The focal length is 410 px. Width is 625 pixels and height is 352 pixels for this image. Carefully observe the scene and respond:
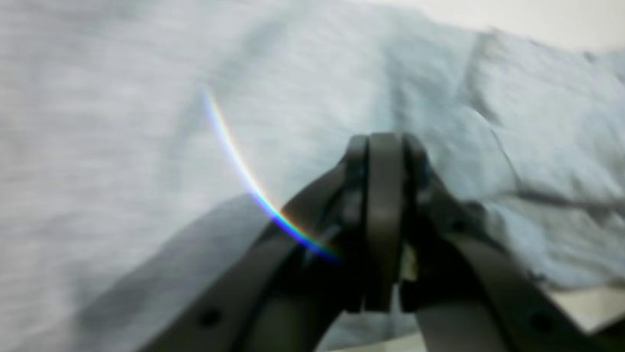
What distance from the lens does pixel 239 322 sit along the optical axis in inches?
2.56

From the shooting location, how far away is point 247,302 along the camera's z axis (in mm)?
69

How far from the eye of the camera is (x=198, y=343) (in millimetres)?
62

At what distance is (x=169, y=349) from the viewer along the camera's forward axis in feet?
0.204

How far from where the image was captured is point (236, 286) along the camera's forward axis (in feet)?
0.242

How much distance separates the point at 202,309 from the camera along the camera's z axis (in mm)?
70
